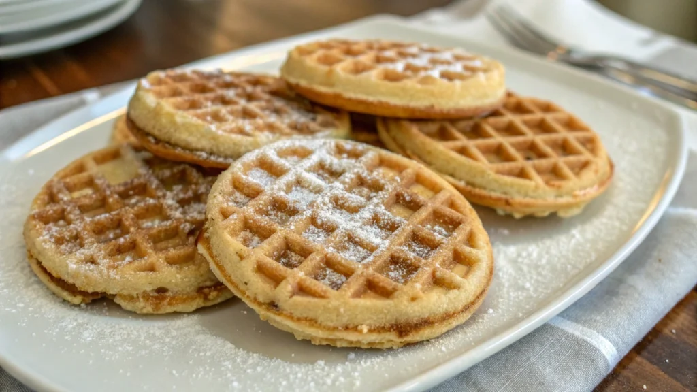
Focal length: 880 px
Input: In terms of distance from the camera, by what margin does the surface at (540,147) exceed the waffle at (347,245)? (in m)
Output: Roughly 0.075 m
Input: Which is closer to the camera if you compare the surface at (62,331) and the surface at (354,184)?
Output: The surface at (62,331)
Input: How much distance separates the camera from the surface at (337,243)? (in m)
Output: Roughly 0.295 m
